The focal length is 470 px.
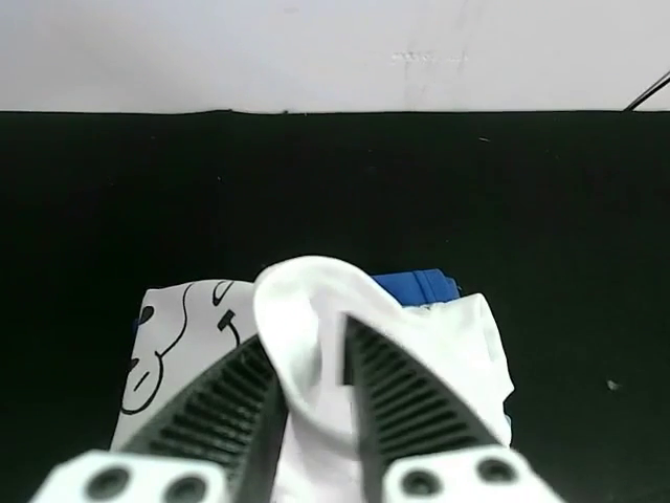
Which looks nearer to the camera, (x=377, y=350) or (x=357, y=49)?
(x=377, y=350)

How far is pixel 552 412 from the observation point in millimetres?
299

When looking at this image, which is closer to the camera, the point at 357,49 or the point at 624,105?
the point at 357,49

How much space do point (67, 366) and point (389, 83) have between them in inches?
11.26

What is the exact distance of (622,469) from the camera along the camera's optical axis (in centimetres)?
29.1

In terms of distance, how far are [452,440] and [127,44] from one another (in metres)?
0.308

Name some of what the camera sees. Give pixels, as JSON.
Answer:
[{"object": "blue shirt", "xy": [416, 284]}]

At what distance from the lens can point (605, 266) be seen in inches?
13.72

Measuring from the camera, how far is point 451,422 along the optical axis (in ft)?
0.293

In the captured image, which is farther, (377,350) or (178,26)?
(178,26)

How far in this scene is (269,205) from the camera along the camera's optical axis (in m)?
0.328

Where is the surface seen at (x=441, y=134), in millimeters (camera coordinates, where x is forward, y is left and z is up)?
(376, -88, 87)

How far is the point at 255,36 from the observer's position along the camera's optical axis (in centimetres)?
31.1

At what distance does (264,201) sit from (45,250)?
5.42 inches

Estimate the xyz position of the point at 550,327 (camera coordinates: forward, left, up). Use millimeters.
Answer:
(323, -149, -56)

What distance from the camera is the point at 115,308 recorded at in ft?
0.935

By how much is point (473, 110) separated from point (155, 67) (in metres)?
0.248

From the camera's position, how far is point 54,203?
0.305 metres
